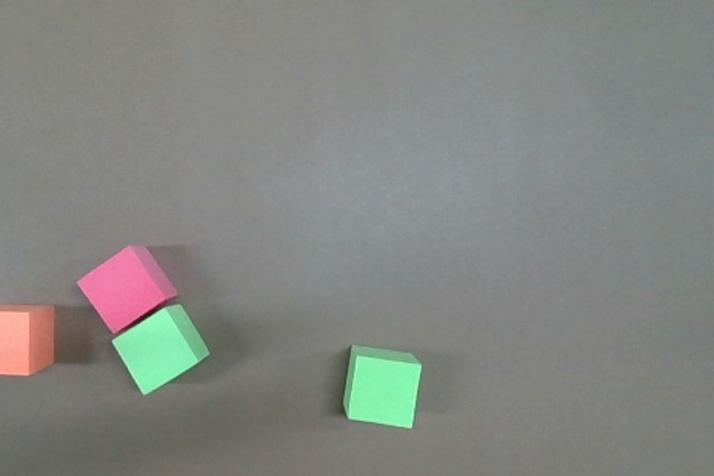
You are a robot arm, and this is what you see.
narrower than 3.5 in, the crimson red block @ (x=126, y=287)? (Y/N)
Y
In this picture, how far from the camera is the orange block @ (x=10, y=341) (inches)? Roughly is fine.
21 in
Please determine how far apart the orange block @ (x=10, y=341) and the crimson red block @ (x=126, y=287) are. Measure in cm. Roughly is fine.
12 cm
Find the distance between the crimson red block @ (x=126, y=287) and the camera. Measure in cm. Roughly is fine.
54 cm
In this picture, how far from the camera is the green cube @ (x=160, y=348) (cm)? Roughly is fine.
54 cm
